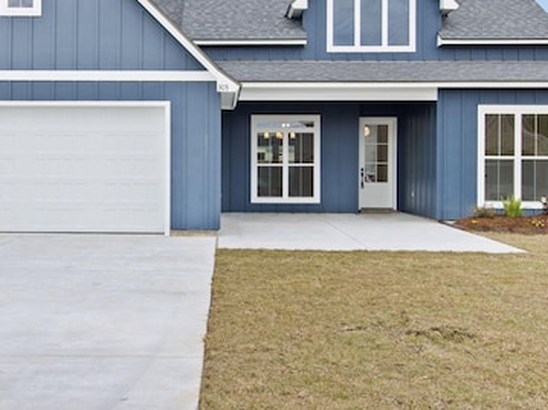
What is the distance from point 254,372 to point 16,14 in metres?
8.89

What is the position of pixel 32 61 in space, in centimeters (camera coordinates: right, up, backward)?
(-440, 262, -1028)

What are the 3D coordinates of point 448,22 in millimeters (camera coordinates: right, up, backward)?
(4402, 4686, -15449)

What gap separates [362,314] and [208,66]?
614 centimetres

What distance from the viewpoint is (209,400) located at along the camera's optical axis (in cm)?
360

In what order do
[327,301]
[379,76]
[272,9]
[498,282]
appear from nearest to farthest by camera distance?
[327,301]
[498,282]
[379,76]
[272,9]

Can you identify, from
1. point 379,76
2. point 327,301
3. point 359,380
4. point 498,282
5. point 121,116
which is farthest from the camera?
point 379,76

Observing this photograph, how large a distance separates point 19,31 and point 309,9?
23.9 feet

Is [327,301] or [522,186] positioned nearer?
[327,301]

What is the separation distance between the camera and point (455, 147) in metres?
13.5

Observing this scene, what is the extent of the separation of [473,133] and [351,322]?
9326mm

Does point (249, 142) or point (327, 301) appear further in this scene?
point (249, 142)

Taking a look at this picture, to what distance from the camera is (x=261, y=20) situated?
49.7 ft

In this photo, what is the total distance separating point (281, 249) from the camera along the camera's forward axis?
31.1 ft

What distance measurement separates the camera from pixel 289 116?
15.1 metres

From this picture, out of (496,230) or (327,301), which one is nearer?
(327,301)

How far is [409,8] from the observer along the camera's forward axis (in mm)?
14721

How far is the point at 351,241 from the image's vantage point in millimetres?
10470

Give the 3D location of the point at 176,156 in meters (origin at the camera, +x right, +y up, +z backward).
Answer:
(-1.79, 0.89, -10.67)

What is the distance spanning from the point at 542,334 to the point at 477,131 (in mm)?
9007

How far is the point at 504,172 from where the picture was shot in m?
13.7

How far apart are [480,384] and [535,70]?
38.6 feet

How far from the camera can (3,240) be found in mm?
9824
